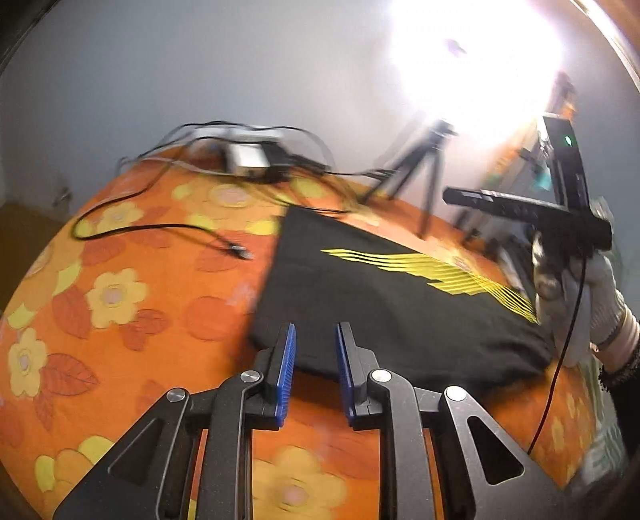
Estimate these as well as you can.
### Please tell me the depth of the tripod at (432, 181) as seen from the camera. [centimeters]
Depth: 35.2 centimeters.

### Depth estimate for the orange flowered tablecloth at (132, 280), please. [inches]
Its depth is about 7.0 inches.

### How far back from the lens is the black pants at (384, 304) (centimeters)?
That's 23.8 centimeters.

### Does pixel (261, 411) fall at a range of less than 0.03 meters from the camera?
No

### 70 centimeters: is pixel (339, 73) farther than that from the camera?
No

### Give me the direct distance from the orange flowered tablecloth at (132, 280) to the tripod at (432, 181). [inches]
Approximately 16.6 inches.

